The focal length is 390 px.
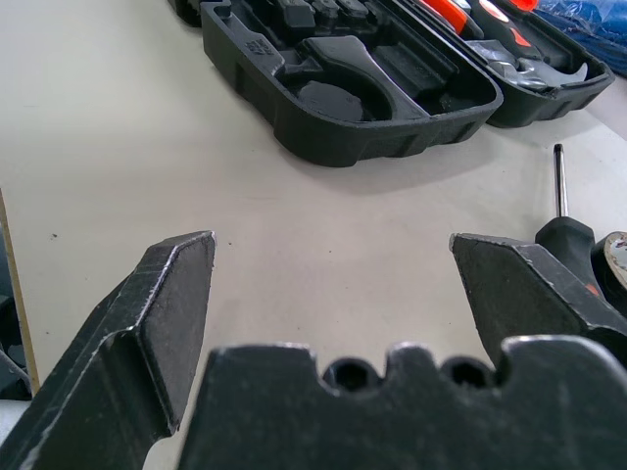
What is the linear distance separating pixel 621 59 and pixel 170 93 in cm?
43.5

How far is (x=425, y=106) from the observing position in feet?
0.763

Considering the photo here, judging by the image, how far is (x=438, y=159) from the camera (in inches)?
8.28

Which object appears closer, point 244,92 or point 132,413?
point 132,413

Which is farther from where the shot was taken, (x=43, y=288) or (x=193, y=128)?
(x=193, y=128)

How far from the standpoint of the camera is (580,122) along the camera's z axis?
0.942 ft

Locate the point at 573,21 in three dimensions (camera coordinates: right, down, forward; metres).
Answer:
(0.262, -0.211, 0.377)

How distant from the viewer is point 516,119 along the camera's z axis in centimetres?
24.3

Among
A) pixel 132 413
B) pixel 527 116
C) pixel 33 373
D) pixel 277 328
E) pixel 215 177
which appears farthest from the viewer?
pixel 527 116

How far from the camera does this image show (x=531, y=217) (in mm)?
198

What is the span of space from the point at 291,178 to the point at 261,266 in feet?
0.163

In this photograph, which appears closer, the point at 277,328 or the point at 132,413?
the point at 132,413

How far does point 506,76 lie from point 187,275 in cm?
24.4

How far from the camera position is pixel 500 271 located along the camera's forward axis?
0.081 metres

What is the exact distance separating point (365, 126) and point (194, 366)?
122 millimetres

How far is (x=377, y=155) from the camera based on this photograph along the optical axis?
188mm

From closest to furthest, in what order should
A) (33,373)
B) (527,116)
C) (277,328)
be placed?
(33,373), (277,328), (527,116)

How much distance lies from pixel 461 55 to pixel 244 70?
0.135 metres

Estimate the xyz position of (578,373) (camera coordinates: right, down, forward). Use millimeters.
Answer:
(35, 18, 49)

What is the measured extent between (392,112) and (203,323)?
0.467 feet

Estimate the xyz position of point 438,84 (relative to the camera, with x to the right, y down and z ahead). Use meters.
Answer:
(0.079, -0.091, 0.233)

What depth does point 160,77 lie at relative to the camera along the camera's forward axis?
19.0cm

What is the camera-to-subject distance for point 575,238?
0.552 feet
